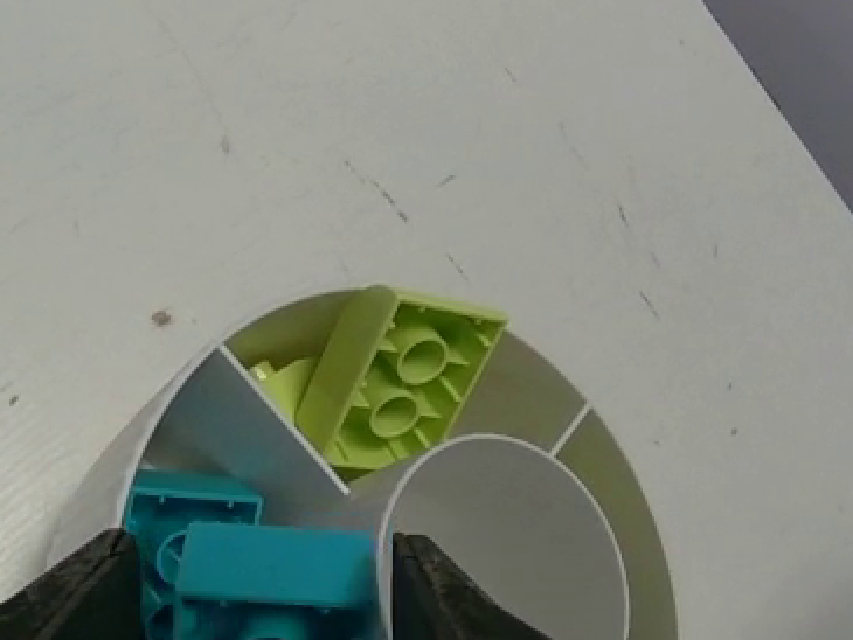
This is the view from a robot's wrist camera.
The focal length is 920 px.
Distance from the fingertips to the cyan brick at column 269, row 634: 0.6 inches.
